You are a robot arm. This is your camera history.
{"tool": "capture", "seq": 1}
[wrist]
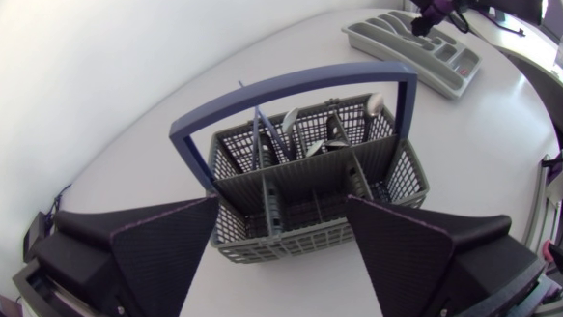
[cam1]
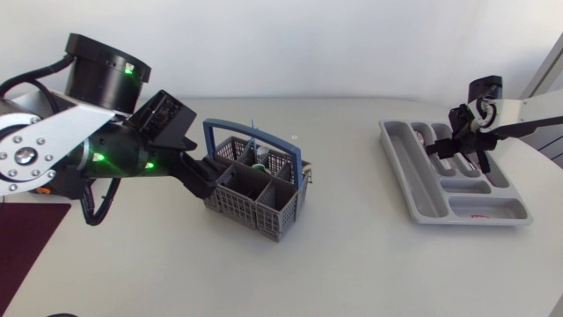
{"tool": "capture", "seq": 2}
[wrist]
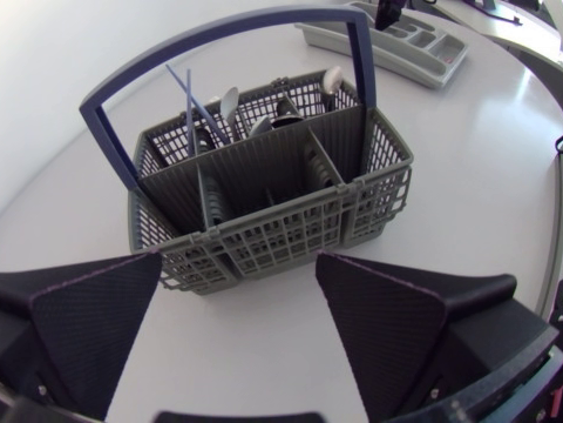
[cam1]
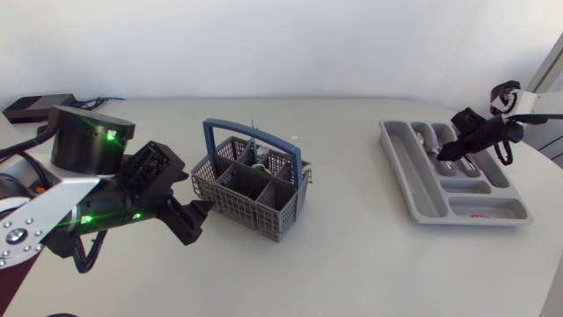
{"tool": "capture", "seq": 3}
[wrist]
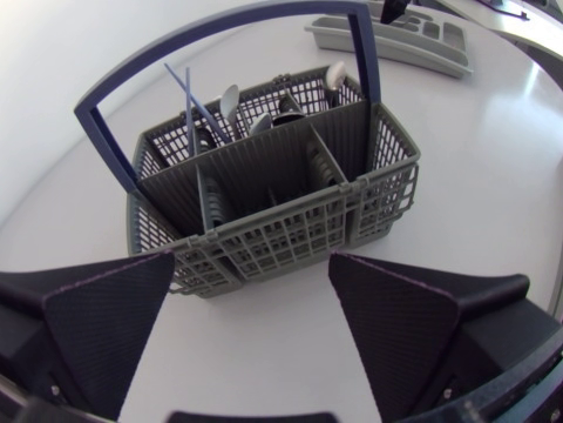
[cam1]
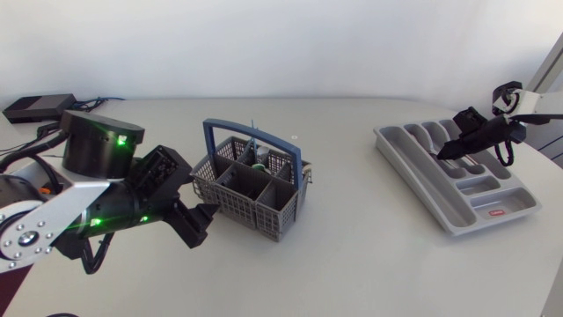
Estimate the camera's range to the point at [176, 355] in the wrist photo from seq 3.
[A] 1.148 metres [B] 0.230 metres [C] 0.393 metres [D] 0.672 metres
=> B
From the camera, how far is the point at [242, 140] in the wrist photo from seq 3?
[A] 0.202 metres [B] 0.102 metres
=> A
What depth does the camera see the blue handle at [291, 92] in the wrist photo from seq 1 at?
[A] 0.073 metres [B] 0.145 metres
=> B
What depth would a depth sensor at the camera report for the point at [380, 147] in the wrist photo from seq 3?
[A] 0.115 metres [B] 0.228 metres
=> B
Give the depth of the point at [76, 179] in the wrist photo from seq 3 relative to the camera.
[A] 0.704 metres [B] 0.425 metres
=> B
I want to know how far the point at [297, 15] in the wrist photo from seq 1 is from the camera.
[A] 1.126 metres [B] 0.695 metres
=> B
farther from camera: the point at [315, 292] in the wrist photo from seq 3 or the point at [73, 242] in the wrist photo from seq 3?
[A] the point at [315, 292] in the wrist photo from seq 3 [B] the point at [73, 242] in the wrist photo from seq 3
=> B
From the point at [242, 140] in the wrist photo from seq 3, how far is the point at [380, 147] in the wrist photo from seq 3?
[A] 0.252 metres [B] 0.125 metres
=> B
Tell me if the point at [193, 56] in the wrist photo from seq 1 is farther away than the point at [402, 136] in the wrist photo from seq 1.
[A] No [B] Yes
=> B
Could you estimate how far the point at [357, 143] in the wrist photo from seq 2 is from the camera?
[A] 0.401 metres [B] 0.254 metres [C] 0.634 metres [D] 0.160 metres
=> B
